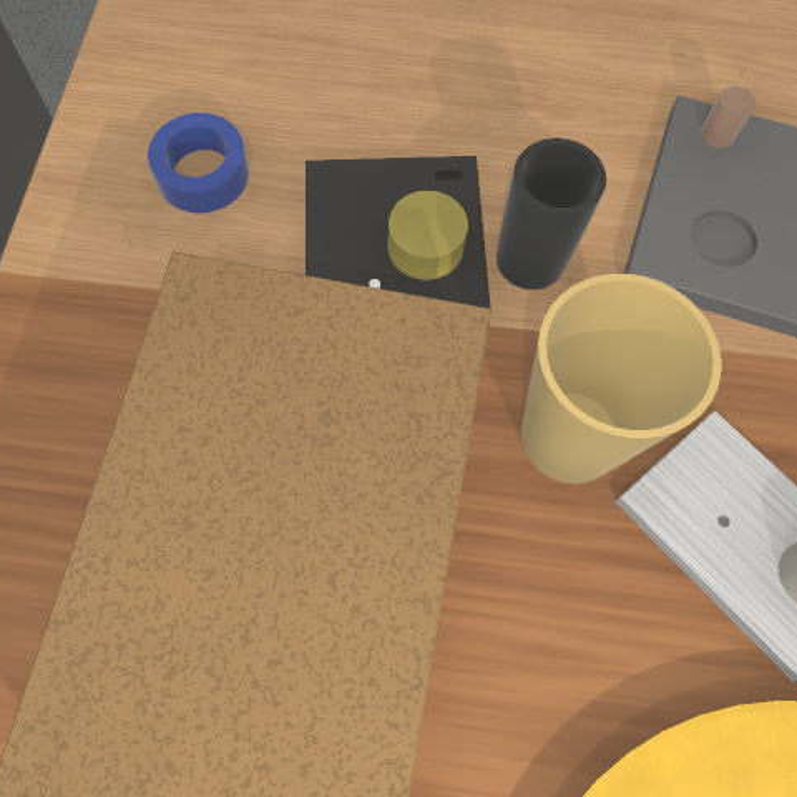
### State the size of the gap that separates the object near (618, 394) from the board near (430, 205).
49 millimetres

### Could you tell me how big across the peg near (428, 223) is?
38 millimetres

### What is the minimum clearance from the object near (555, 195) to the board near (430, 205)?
6 millimetres

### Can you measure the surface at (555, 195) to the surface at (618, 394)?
101 millimetres

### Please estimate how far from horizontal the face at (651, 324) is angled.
84 deg

